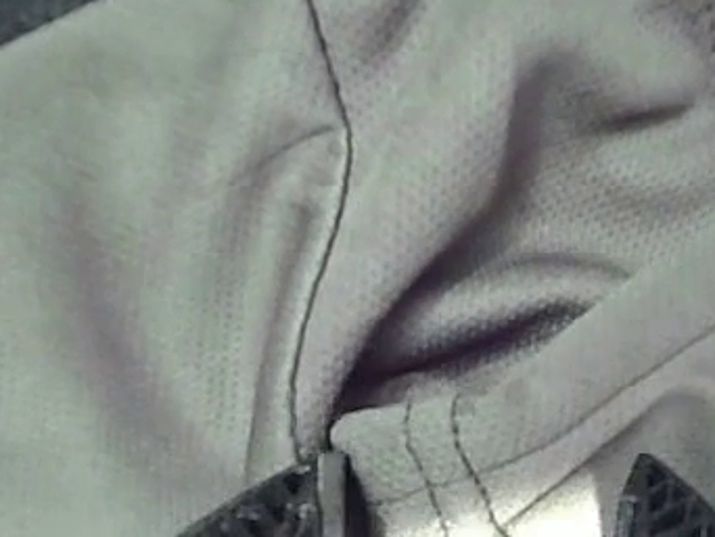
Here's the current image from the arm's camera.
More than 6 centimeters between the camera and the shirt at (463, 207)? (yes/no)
Yes
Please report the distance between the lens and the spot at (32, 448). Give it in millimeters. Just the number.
132
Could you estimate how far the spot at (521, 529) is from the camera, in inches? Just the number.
5.4
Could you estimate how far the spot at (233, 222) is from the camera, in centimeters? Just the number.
14.1
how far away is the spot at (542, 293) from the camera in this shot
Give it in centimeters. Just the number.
14.3
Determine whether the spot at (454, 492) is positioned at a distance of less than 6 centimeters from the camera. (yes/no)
No
